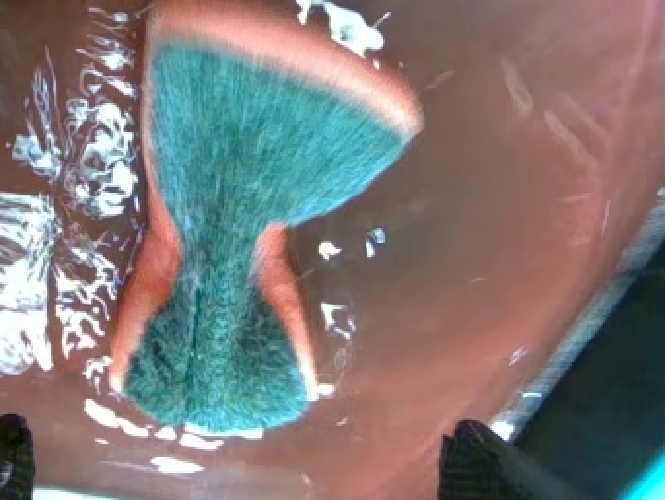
1. Guess how far the sponge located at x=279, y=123 is from the lens. A rough figure will do.
The sponge sits about 4 in away.
2. Would the tool's pointing direction hit within 0.75 in of the sponge? (yes/no)
no
